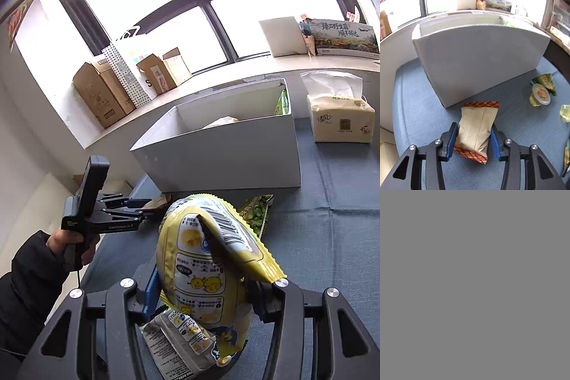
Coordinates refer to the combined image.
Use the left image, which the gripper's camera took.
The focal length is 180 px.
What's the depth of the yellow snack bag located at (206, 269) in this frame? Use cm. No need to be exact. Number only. 7
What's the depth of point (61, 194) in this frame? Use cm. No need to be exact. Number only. 109
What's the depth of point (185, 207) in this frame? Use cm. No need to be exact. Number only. 9
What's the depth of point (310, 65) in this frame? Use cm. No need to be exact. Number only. 29
